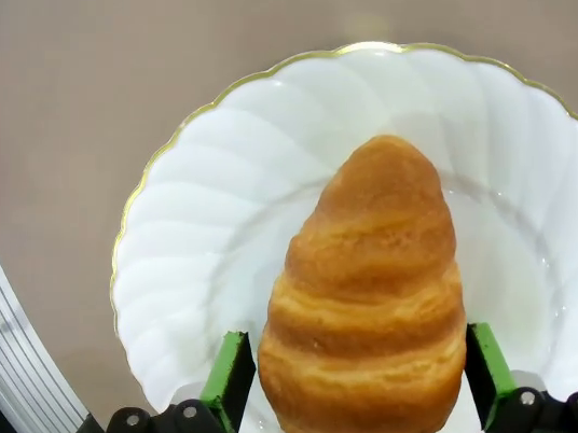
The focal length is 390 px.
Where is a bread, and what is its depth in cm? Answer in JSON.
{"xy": [365, 289], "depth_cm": 10.1}
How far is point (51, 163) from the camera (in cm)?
13.6
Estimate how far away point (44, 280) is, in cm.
15.8
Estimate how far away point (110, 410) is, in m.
0.186
